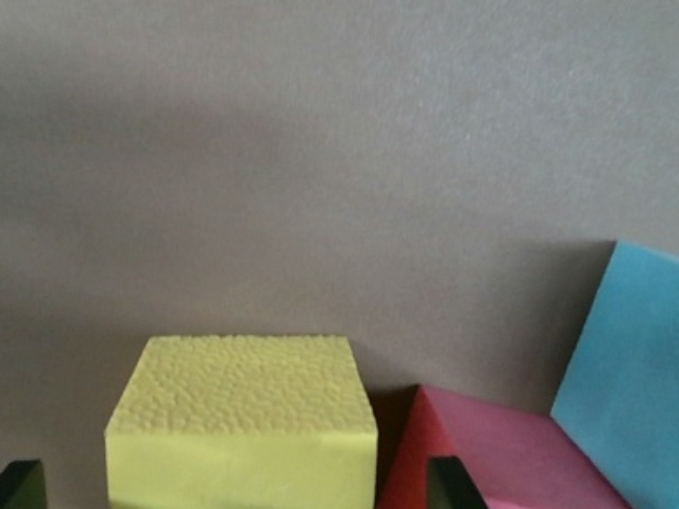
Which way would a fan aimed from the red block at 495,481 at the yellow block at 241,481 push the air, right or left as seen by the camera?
left
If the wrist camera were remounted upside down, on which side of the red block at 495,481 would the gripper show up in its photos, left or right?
right
